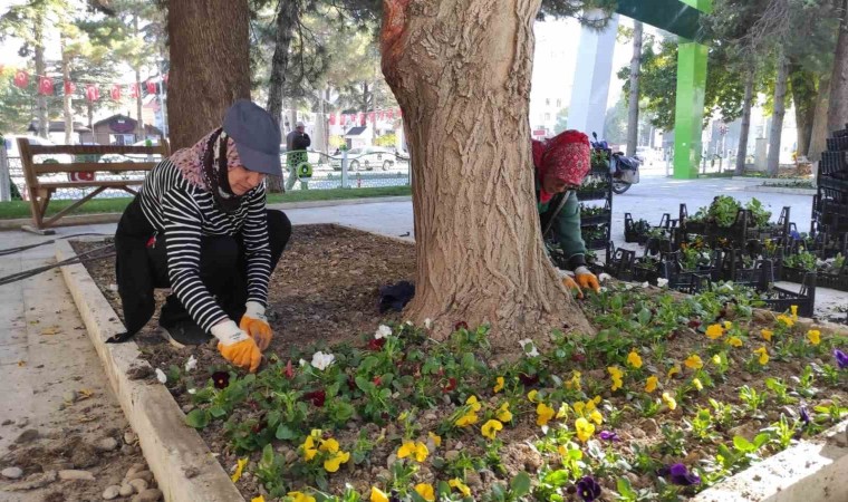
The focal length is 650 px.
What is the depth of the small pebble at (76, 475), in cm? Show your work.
Edges: (57, 475), (93, 475)
Physical size ≈ 11.9 cm
Size in pixels = 93 - 57 = 36 px
Depth = focal length × physical size / size in pixels = 650 × 11.9 / 36 = 214.9 cm
